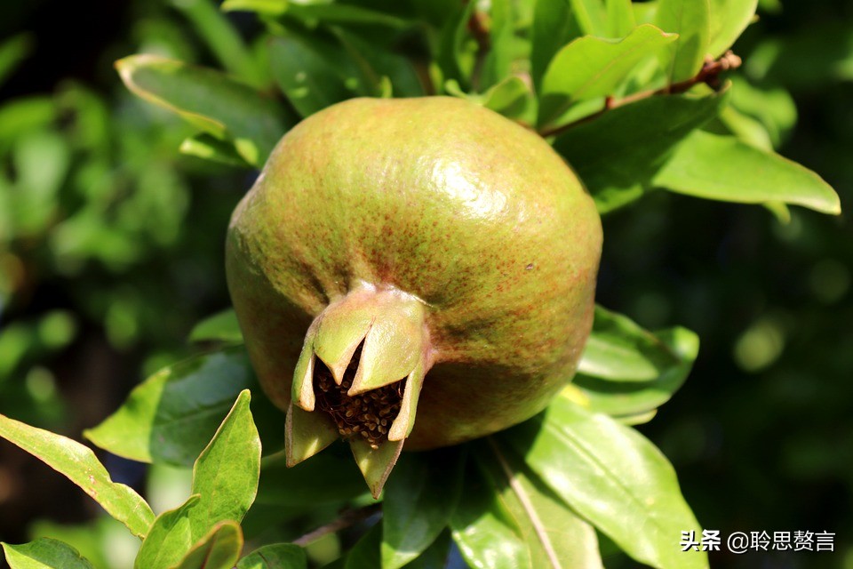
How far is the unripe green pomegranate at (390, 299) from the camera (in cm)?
37.0
